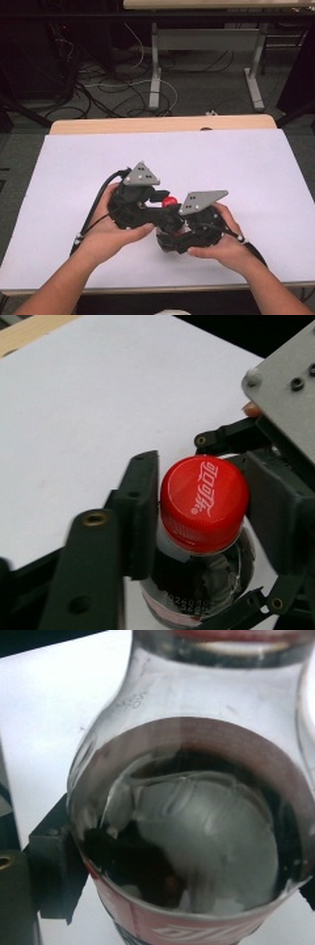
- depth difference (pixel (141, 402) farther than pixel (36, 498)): 8 cm
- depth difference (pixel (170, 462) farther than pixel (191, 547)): 26 cm
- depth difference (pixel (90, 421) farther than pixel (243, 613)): 25 cm
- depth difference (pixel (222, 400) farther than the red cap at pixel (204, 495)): 32 cm
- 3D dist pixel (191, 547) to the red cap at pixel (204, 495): 2 cm
